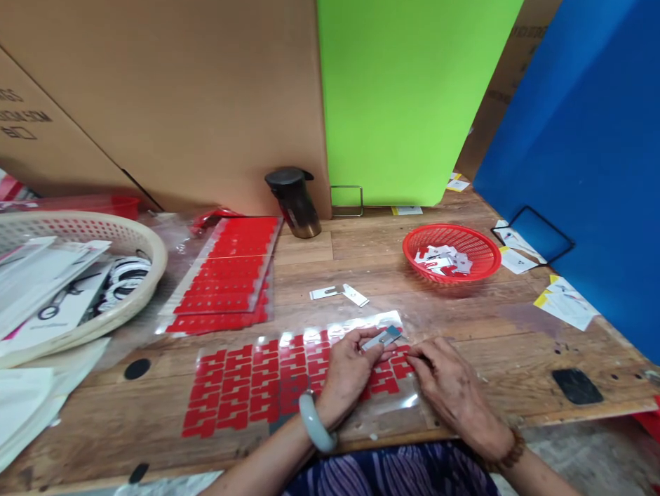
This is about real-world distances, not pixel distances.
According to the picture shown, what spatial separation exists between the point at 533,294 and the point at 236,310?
540 mm

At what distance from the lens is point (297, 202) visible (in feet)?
1.492

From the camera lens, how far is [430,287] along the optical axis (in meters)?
0.393

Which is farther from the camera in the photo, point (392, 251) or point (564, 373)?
point (392, 251)

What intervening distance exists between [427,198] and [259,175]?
391 millimetres

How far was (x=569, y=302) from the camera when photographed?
1.114ft

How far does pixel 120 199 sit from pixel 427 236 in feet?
2.186

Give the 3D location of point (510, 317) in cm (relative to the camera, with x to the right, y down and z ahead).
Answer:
(30.8, 15.6, 33.4)

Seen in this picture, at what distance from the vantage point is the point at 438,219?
53.4 centimetres

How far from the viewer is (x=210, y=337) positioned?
389 mm

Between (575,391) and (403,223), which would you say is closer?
(575,391)

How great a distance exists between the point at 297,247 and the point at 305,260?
0.174 ft

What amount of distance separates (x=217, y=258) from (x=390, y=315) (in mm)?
387

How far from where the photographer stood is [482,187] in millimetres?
553

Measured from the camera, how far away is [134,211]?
571 millimetres

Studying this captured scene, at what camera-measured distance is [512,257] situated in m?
0.418

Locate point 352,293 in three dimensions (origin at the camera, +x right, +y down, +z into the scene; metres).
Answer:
(0.044, 0.113, 0.404)

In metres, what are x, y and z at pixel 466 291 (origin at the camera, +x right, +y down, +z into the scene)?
(0.254, 0.107, 0.377)

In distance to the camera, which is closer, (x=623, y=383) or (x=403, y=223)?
(x=623, y=383)

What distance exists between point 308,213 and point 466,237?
339 millimetres

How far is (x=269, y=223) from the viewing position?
577 millimetres
